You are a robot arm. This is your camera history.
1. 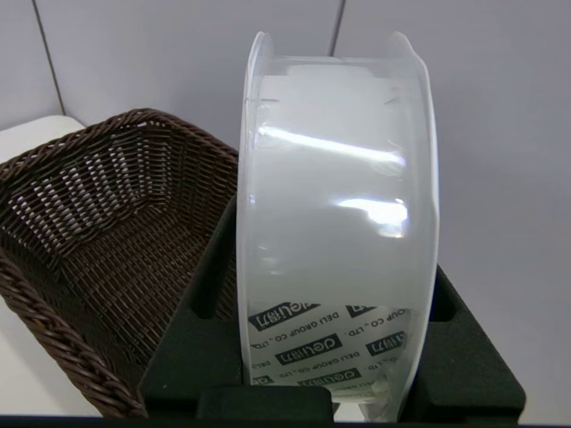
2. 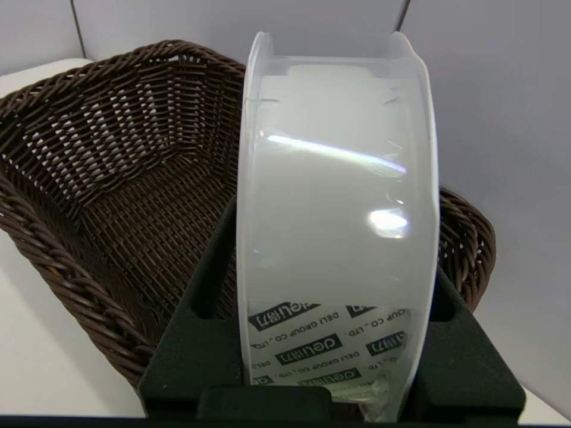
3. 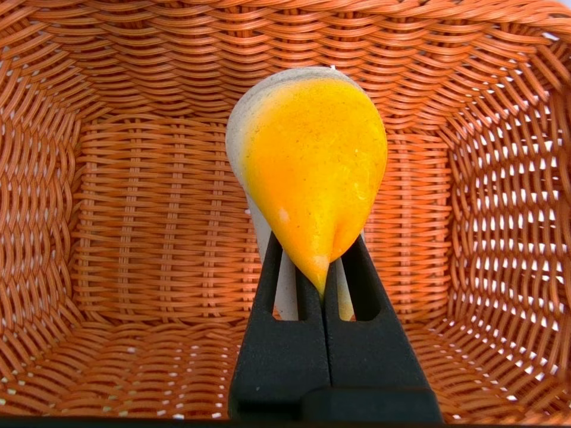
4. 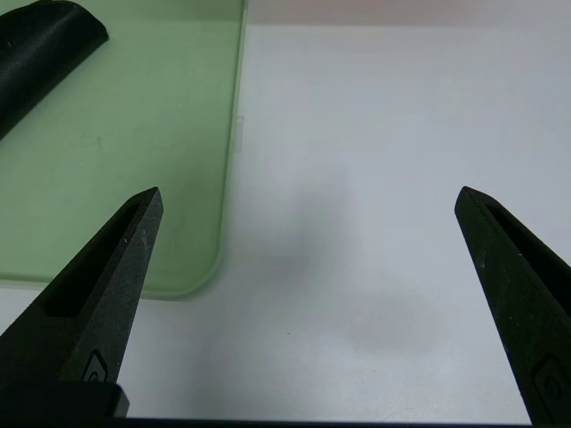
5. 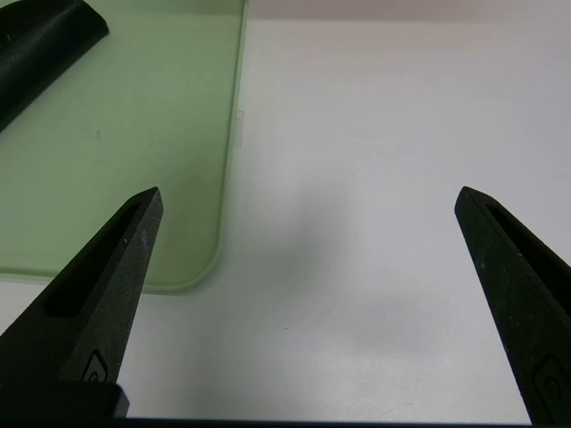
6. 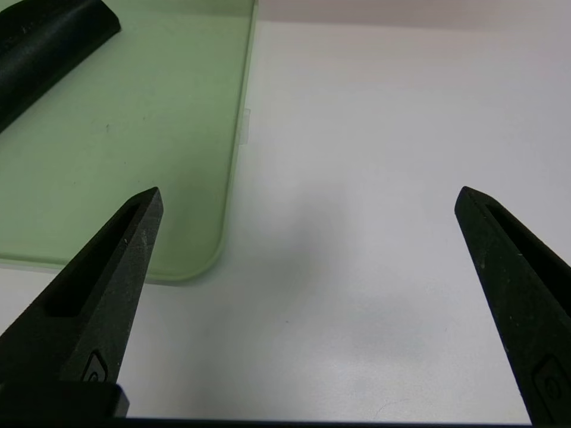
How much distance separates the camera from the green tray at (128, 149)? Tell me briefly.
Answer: Looks like 29.7 cm.
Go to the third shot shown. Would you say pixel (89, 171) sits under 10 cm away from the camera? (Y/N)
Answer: N
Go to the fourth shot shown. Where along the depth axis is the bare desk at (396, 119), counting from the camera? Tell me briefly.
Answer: It's roughly 29.7 cm from the lens.
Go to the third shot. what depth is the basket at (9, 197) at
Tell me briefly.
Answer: 17.6 cm, roughly.
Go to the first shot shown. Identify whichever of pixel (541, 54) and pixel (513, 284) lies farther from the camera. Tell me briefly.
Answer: Pixel (513, 284), it's more distant.
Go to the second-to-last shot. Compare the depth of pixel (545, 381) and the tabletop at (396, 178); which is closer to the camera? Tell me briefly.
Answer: It's pixel (545, 381).
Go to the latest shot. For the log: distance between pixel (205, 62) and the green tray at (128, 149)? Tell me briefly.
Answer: Close to 9.6 cm.
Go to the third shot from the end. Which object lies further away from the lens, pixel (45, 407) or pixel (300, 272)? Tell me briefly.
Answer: Pixel (300, 272) is further away.
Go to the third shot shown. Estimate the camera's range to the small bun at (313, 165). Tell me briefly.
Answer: 8.7 cm.
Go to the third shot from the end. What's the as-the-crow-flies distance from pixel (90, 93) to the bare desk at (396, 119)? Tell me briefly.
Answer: Looks like 24.5 cm.
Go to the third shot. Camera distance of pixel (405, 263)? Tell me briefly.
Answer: About 23.6 cm.
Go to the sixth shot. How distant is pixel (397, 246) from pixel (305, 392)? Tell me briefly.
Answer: Close to 11.7 cm.
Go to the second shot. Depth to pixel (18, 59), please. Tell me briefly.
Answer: Its depth is about 44.2 cm.
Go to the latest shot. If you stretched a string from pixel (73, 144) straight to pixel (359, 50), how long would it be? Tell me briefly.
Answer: They're about 24.3 cm apart.
